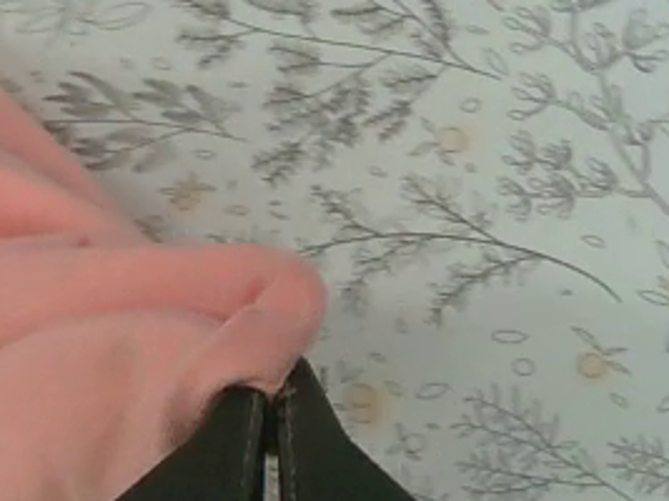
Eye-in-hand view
Does the camera see the spot at (414, 326) from a shorter distance than the spot at (66, 339)? Return a boolean. False
what is distance of the spot at (68, 191) to the camera Approx. 29.8 cm.
How far off is the spot at (379, 164) from whoever took this picture? Approx. 34.4 cm.
How far away does the spot at (600, 341) sit from the point where this was shot? Approx. 33.4 cm.
Measure how far the spot at (66, 339) and the spot at (68, 191) are from each other. Approx. 5.7 cm.
For this image, determine the depth of the spot at (329, 366). Approx. 34.1 cm.
What's the distance from my viewpoint to the spot at (590, 154)? Approx. 33.8 cm.
